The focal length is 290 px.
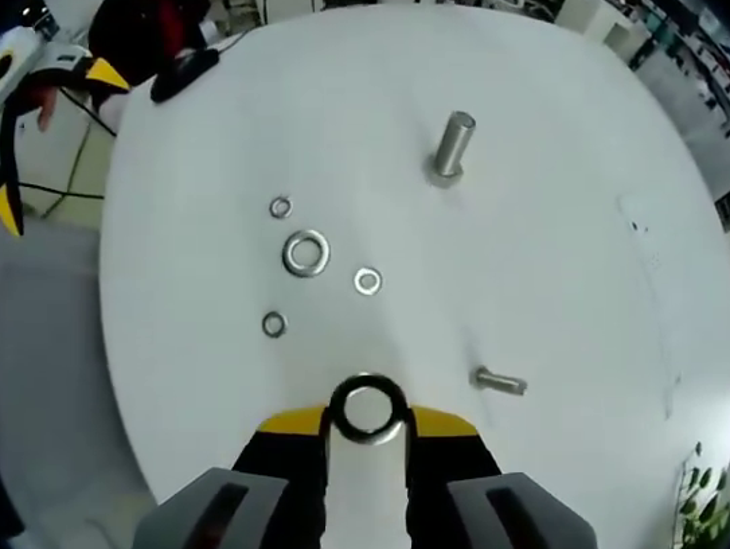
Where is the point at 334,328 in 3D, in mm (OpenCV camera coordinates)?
(-21, 38, 194)

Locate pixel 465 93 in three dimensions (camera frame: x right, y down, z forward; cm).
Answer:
(11.2, -20.0, 25.6)

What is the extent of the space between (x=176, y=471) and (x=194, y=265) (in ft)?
0.598

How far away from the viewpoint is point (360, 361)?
18.9cm

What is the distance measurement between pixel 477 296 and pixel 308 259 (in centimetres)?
12.8

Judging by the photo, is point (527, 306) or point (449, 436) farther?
point (527, 306)

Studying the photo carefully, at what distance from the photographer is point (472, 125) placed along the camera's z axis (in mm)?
160

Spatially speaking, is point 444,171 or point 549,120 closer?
point 444,171

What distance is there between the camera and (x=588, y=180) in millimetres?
235

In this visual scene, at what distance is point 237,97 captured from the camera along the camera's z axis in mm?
251

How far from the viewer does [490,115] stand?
0.815 ft

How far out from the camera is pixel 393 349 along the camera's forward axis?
0.628 ft

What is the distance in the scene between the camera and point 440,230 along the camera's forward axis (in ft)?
0.699

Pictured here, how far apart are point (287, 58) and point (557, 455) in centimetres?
50.8

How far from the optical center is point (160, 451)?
0.164 m

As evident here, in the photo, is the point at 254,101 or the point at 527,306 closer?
the point at 527,306

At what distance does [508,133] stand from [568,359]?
0.224 metres

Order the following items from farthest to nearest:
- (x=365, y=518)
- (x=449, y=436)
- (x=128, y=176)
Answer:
1. (x=128, y=176)
2. (x=365, y=518)
3. (x=449, y=436)

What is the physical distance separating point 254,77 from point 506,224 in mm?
314

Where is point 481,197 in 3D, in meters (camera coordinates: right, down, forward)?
(0.099, -0.066, 0.222)

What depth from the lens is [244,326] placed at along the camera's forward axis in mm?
193

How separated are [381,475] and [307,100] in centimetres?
33.8

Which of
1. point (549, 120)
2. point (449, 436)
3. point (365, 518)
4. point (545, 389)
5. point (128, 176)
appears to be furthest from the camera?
point (549, 120)
